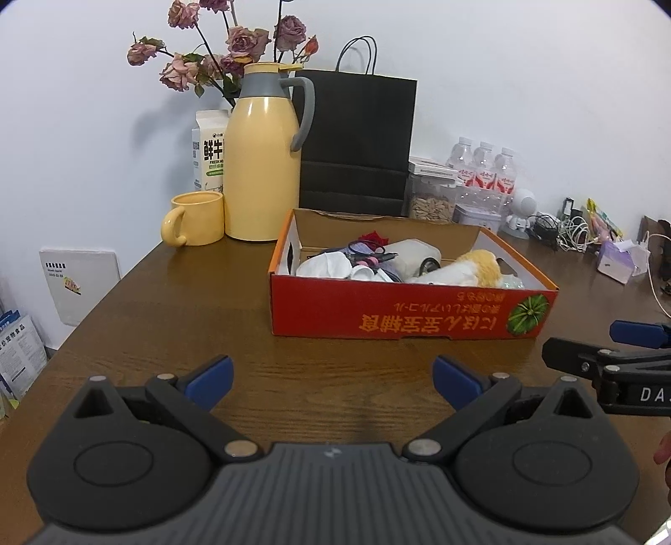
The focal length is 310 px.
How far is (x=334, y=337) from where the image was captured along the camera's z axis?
1.032 ft

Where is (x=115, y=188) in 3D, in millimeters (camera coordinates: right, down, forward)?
(-628, -263, 713)

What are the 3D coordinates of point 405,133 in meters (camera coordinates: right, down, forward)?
(0.147, -0.298, 0.580)

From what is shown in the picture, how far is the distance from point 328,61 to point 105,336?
69.7cm

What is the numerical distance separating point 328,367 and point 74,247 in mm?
1023

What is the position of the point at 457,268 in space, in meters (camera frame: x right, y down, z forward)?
(0.138, -0.013, 0.331)

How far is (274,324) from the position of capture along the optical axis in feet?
0.996

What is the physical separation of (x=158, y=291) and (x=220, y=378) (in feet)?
1.004

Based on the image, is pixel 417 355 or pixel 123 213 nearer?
pixel 417 355

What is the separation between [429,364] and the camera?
0.953 ft

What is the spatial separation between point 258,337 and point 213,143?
1.359ft

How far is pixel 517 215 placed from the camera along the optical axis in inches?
28.95

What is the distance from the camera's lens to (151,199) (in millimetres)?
737

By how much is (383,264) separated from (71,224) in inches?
39.64

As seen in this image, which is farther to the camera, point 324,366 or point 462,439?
point 324,366

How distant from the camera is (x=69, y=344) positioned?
250 millimetres

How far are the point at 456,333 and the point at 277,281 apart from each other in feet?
0.646

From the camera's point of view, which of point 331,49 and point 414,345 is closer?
point 414,345

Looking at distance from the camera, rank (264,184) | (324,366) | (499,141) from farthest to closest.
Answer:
(499,141), (264,184), (324,366)

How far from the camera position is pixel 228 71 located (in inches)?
17.82

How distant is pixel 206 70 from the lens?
51.2 cm

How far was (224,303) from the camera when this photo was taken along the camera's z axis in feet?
1.175

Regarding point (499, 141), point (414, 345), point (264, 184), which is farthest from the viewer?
point (499, 141)
